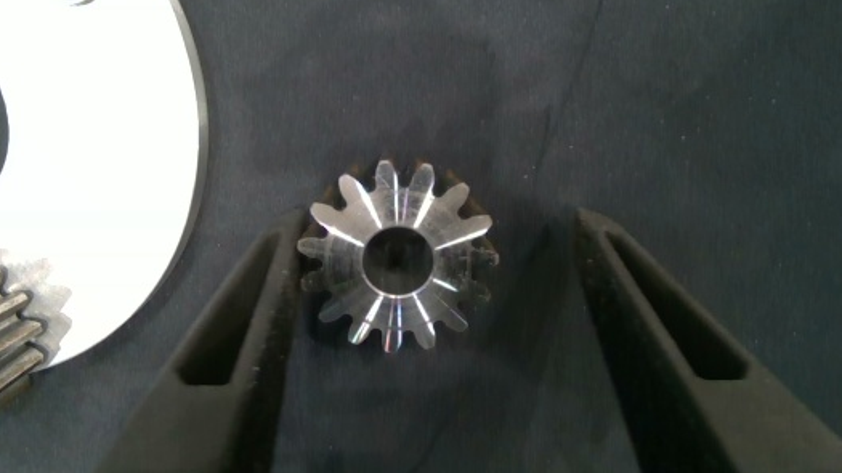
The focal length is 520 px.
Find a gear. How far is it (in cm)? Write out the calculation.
Location: (400, 255)
Endpoints: (386, 160), (407, 330)
Size in the image = sqrt((407 - 386)**2 + (330 - 160)**2) = 171 px
Real size ~ 3.5 cm
Depth = focal length * real size / size in the image = 520 * 3.5 / 171 = 10.6 cm
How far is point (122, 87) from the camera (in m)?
0.117
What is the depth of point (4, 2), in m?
0.112
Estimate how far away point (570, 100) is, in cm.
12.3
